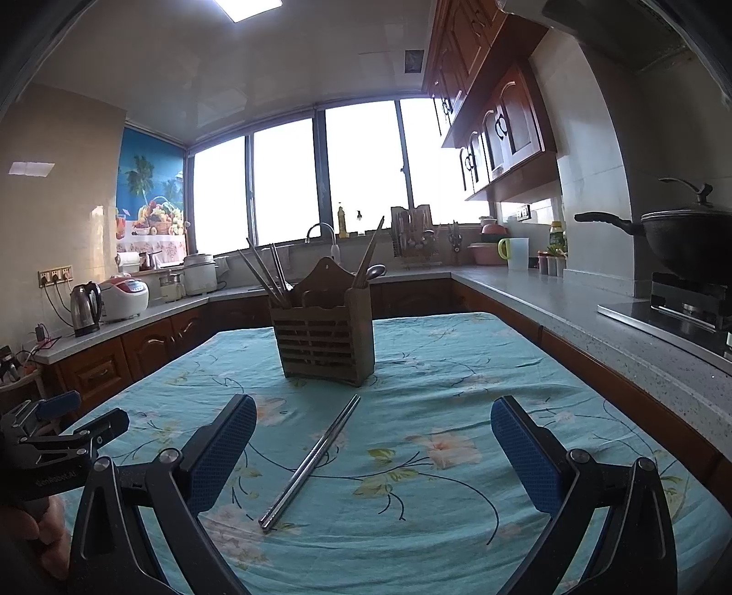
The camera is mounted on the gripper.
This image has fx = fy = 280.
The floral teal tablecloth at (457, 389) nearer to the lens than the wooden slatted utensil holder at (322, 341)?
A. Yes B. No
A
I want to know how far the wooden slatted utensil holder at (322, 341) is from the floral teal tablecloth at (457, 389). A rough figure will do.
0.2 meters
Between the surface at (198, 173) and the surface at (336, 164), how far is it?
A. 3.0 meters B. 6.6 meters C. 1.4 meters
C
